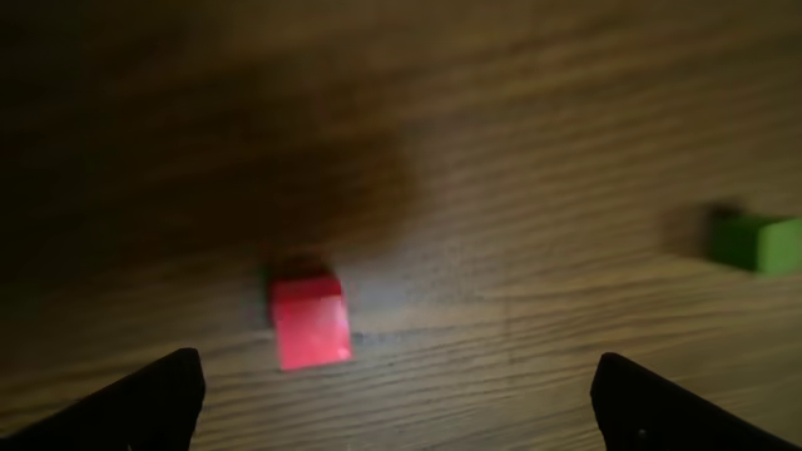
Looking at a see-through print of this image from behind, is the pink cube @ <308, 327> to the left or right of the green cube @ <756, 242>?
Right
If the green cube @ <756, 242> slid straight away from the gripper, which way would it move across this image, right or left?
Right
